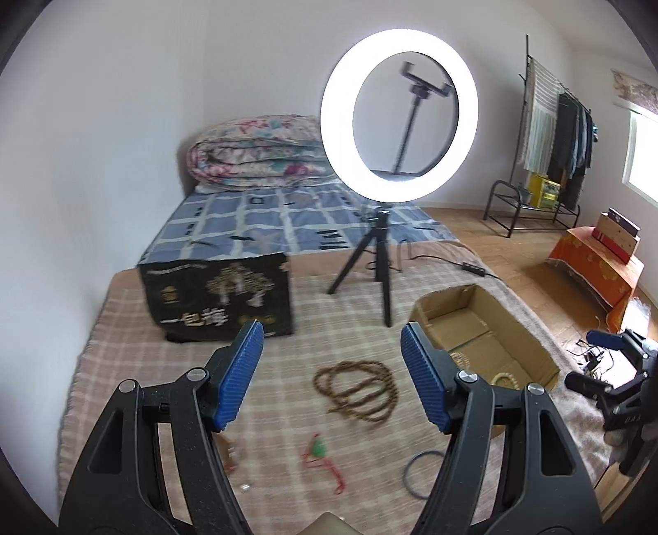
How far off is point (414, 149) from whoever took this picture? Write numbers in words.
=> one hundred sixty-eight centimetres
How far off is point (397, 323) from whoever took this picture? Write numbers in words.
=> forty-four centimetres
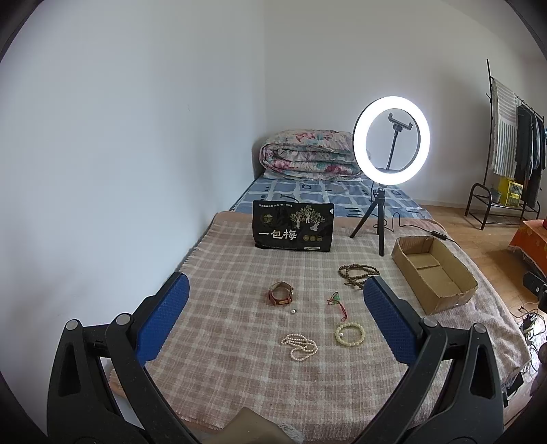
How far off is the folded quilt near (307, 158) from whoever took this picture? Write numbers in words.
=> one hundred thirty-six centimetres
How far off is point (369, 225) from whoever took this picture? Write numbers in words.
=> seventy-six centimetres
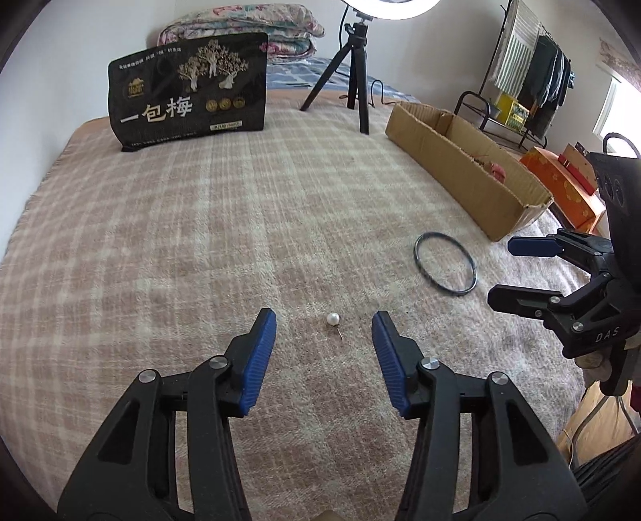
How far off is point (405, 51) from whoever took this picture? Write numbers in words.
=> one hundred thirty-three centimetres
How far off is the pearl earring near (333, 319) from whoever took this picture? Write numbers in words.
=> sixteen centimetres
